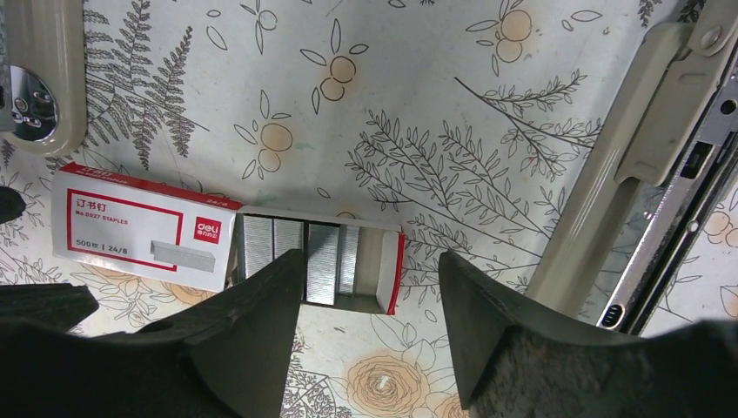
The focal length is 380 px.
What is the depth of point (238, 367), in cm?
7.9
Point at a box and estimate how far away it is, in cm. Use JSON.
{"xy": [144, 228], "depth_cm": 14.9}
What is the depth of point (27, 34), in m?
0.13
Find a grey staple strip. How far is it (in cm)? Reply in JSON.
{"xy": [175, 254], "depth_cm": 15.3}
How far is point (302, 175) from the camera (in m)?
0.15
